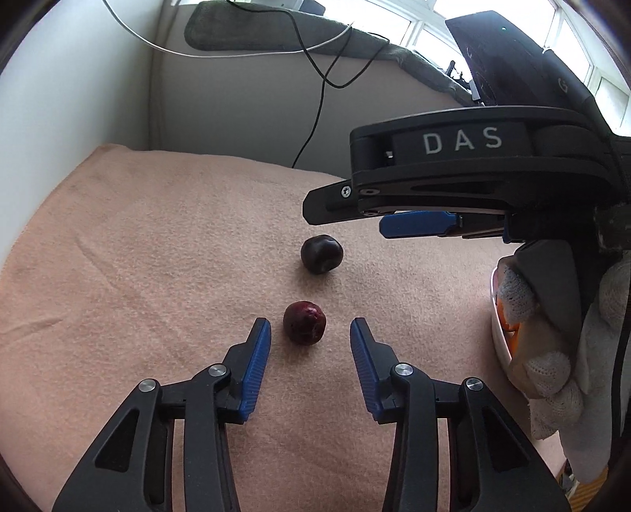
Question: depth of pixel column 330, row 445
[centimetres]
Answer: Looks like 9.8 centimetres.

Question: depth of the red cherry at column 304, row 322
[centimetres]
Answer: Looks like 12.5 centimetres.

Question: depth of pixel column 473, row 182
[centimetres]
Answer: Looks like 5.7 centimetres.

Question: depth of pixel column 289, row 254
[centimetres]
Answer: Looks like 17.3 centimetres.

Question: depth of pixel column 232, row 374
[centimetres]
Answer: Looks like 7.7 centimetres.

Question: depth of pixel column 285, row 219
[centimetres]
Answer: Looks like 19.3 centimetres.

